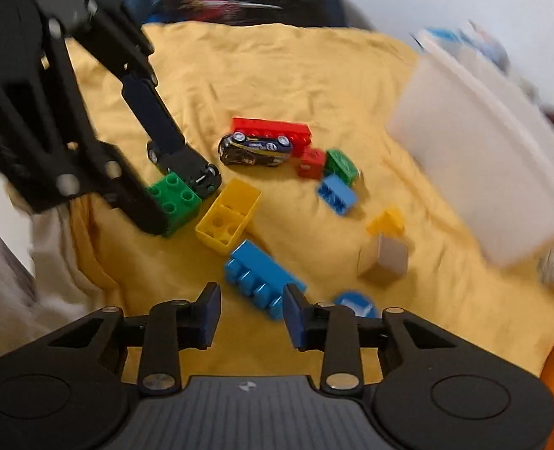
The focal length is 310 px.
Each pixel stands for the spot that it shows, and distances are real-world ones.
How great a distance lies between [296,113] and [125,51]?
0.22 m

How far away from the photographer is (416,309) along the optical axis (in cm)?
23.3

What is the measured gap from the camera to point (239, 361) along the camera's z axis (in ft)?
0.56

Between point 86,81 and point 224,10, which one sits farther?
point 224,10

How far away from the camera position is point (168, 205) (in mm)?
194

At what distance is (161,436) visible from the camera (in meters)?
0.04

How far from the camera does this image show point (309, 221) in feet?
0.83

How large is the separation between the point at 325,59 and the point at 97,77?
0.31 m

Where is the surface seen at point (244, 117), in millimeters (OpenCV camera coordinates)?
(-31, -106, 295)

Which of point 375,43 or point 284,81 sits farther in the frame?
point 375,43

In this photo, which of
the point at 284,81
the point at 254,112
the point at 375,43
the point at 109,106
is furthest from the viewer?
the point at 375,43

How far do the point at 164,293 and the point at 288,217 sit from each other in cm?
11.4

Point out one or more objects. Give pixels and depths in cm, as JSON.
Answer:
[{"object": "white container", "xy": [487, 170], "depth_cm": 27.1}, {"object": "green brick", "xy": [175, 199], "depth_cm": 19.9}, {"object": "long blue brick", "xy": [259, 277], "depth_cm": 18.4}, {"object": "yellow cloth", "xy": [278, 69], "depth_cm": 36.2}]

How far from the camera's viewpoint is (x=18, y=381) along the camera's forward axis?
1.64 inches

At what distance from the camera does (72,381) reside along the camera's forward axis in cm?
4.8

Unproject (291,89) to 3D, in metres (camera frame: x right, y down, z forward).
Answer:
(0.019, -0.160, 0.346)

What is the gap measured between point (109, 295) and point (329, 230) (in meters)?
0.17

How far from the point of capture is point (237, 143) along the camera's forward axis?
24.0cm
